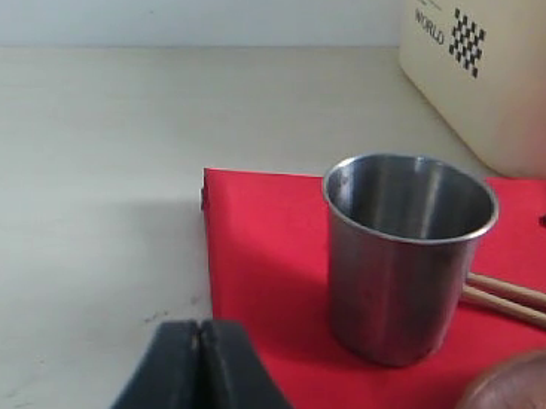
**Estimate the true distance between the spot at x=107, y=405 and the steel cup at x=409, y=250.**
14.8 centimetres

**How far from the camera would you say the steel cup at x=409, y=250 is?**
30.9 centimetres

**Camera-to-spot at x=472, y=142 range?**
53.0 centimetres

